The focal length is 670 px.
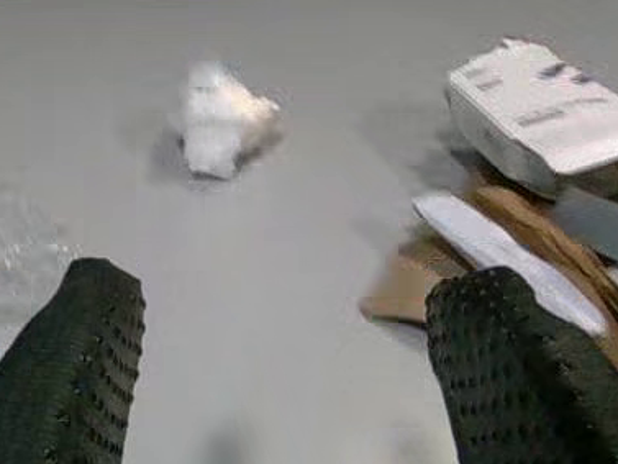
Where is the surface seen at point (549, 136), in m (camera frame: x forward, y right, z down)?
(0.310, 0.107, -0.042)

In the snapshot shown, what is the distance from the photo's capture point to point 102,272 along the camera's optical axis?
0.293 feet

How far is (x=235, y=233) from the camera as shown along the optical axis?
29.8 cm

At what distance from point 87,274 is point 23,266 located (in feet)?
0.608

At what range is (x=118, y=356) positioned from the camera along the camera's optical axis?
0.084m

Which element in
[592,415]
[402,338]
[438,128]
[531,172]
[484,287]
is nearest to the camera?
[592,415]

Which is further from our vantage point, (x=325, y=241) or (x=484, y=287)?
(x=325, y=241)

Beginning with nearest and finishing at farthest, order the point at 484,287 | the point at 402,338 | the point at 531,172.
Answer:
1. the point at 484,287
2. the point at 402,338
3. the point at 531,172

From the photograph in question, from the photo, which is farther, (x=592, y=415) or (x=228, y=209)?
(x=228, y=209)

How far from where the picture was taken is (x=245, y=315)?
252mm

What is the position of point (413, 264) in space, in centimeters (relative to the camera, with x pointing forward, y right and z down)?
(27.9, 4.2, 1.3)

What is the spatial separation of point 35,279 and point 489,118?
222 mm

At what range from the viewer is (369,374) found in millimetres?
233

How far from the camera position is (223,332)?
9.54 inches

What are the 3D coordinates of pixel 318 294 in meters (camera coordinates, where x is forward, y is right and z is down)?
(0.267, 0.004, 0.025)

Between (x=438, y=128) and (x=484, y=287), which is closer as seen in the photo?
(x=484, y=287)

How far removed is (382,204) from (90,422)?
271mm

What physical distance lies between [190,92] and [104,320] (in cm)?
26.9

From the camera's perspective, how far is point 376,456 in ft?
0.669

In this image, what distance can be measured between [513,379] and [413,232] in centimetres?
23.6

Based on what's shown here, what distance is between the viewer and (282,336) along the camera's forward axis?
0.244 metres

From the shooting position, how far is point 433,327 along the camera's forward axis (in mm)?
106

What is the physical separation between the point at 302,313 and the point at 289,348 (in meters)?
0.020
